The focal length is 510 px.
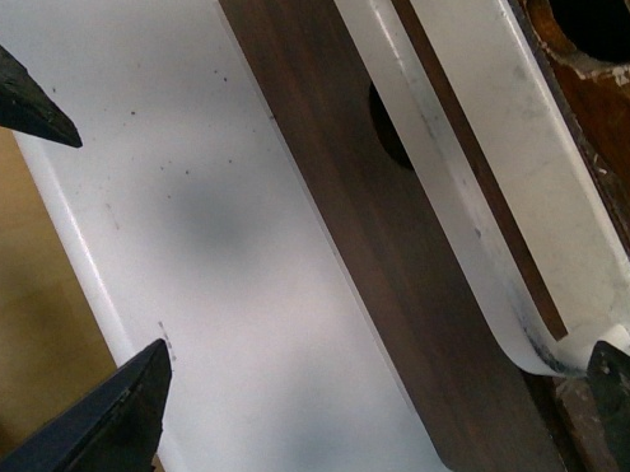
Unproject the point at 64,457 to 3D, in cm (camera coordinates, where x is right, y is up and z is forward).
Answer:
(-3.3, -3.0, 6.8)

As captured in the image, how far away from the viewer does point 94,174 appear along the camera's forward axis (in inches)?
9.96

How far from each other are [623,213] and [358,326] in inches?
6.87

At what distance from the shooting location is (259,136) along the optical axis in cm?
28.3

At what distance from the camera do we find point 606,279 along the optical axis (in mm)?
127

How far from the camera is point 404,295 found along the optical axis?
230 mm

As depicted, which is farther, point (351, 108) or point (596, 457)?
point (351, 108)

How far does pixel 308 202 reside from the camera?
284 millimetres

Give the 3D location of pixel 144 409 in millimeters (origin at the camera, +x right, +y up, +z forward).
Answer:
(-29, -30, 87)

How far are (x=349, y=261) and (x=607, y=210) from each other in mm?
161

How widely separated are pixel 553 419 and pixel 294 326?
0.443 ft

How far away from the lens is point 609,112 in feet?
0.380

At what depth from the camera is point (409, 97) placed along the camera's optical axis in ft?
0.407

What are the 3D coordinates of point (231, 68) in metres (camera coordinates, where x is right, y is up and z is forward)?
(-0.047, 0.094, 0.285)

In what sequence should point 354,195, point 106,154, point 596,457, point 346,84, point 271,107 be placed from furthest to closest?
point 271,107
point 106,154
point 354,195
point 346,84
point 596,457

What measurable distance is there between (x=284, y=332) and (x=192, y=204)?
0.082 m

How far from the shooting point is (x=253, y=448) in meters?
0.251

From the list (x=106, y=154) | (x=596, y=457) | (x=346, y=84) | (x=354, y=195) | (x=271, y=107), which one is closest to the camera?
(x=596, y=457)

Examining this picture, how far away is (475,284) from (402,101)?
0.051 m

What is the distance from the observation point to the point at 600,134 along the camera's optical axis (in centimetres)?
12.0

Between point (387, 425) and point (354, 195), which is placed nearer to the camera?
point (354, 195)

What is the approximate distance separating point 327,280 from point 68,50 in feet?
0.590
